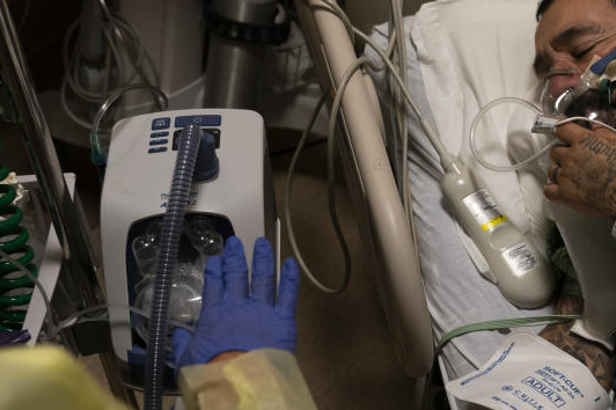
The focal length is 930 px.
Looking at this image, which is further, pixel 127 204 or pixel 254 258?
pixel 127 204

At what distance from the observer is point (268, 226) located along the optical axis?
1.43 m

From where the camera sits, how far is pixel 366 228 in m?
1.48

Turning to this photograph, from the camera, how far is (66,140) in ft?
8.41

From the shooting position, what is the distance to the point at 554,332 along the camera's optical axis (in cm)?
140

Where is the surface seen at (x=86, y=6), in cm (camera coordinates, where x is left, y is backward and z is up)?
(54, -242, 49)

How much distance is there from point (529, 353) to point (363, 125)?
41cm

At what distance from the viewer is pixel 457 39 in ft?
5.75

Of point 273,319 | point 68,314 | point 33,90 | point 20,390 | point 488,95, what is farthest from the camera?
point 488,95

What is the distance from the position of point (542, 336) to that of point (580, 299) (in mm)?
88

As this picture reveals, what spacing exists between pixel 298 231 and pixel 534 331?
1.06 metres

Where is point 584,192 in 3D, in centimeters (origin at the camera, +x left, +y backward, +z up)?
(-40, -130, 2)

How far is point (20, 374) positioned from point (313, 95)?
2039 mm

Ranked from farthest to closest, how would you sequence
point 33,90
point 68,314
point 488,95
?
point 488,95
point 68,314
point 33,90

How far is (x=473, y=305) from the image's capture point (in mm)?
1464

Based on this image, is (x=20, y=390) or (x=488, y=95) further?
(x=488, y=95)

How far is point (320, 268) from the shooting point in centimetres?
232

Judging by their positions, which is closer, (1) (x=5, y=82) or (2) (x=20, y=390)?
(2) (x=20, y=390)

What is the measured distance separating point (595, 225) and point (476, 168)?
0.27 meters

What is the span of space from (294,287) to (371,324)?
3.90ft

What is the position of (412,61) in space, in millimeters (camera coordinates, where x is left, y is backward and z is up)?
(-202, -1772, 273)

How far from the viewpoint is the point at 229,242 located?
41.0 inches

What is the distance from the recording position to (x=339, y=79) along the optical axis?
142cm
